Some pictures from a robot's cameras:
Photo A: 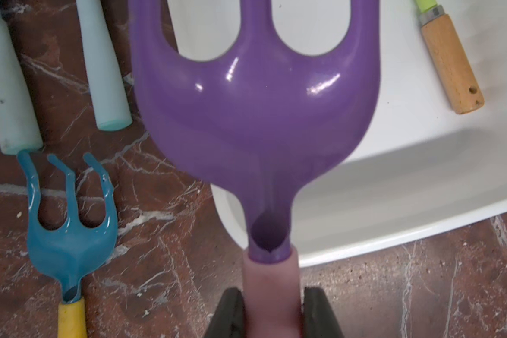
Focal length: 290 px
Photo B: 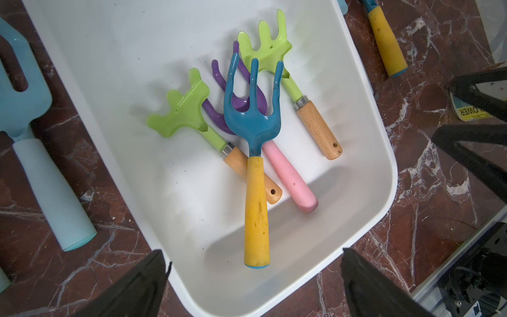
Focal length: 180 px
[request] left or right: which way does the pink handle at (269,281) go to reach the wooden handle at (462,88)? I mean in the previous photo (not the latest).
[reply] Right
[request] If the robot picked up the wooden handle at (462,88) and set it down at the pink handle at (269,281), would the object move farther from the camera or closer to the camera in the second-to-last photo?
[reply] Closer
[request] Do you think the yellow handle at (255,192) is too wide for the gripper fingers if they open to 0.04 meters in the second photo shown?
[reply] No
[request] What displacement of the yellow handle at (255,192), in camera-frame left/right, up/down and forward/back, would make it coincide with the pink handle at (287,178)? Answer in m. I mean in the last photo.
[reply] 0.04 meters right, 0.01 meters up, 0.04 meters forward
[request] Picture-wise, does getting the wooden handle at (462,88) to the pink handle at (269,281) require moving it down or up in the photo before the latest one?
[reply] Down
